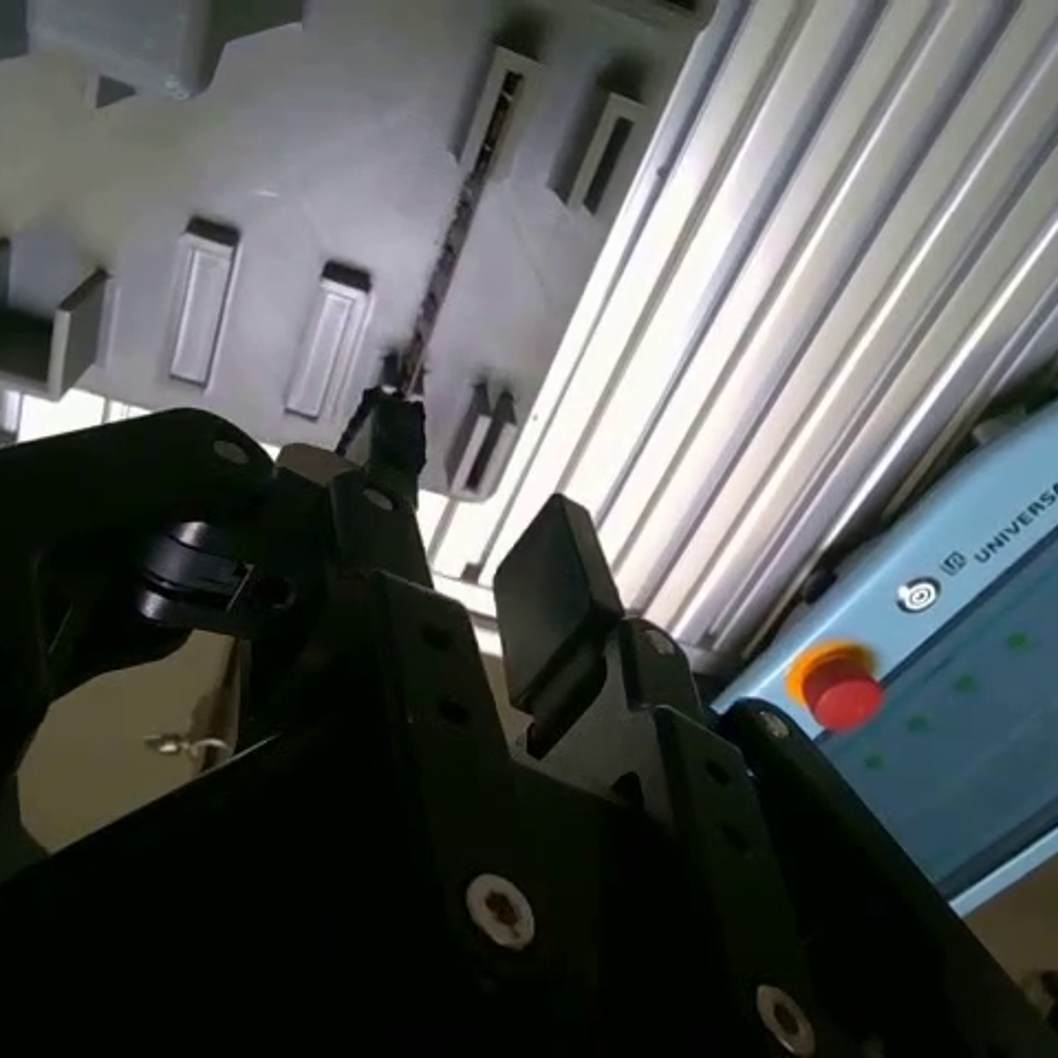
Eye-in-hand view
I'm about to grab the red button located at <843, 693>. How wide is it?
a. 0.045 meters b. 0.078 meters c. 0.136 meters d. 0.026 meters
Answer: d
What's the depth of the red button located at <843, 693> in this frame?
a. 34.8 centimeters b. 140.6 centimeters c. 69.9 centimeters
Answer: a
